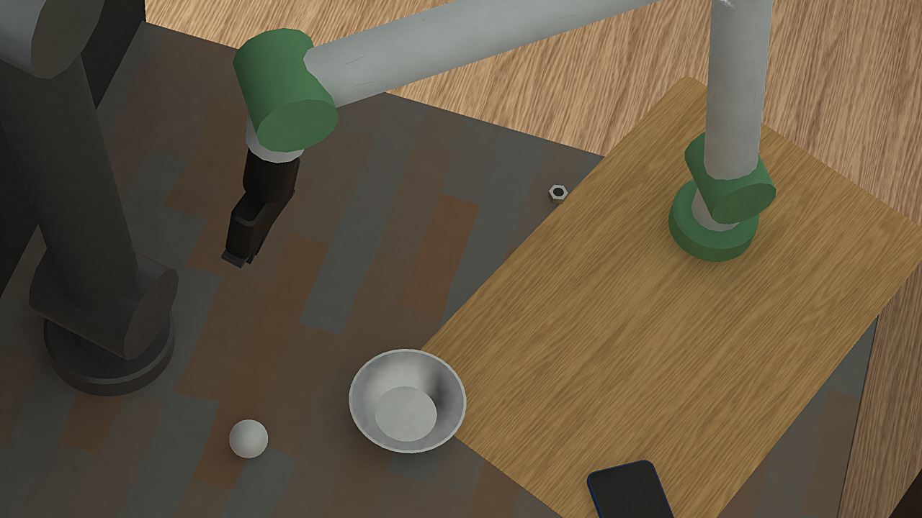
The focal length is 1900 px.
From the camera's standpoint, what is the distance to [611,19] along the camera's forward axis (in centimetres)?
330.1

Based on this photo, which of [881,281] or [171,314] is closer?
[171,314]

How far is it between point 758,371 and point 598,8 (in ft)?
1.820

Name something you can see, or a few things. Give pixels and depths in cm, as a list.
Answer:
- bowl (407,401): 202.4 cm
- ball (248,439): 194.6 cm

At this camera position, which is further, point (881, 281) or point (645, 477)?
point (881, 281)

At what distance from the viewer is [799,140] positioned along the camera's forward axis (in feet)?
10.490

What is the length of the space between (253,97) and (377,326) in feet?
1.510

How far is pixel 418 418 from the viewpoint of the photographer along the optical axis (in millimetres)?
2014

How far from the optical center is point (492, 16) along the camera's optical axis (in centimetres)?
169.3

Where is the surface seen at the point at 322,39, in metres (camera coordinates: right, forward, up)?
(-0.235, 3.220, 0.372)

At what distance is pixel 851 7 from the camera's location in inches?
132.55

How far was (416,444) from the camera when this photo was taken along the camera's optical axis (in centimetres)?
199.2

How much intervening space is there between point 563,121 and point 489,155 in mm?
978

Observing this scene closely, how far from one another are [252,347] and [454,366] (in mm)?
219

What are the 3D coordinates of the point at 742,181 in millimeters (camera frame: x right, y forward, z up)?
(302, 2045, 83)

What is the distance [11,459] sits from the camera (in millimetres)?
1951

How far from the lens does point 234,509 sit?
1944 mm
